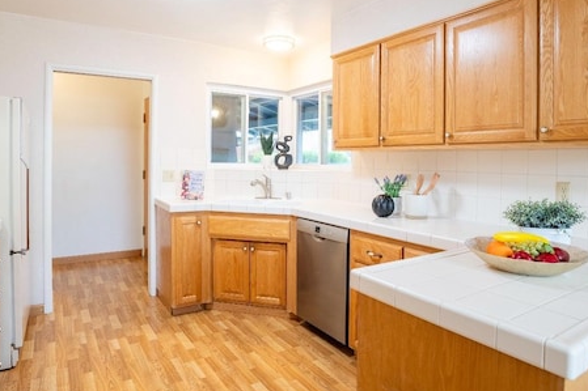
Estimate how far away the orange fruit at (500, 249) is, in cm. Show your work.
Opposite edges: (487, 245), (512, 254)
Real span ≈ 8.9 cm
Apparent span = √((512 - 487)² + (254 - 245)²) = 27 px
Focal length ≈ 380 px
Distance = focal length · real span / apparent span = 380 · 8.9 / 27 = 125.3 cm
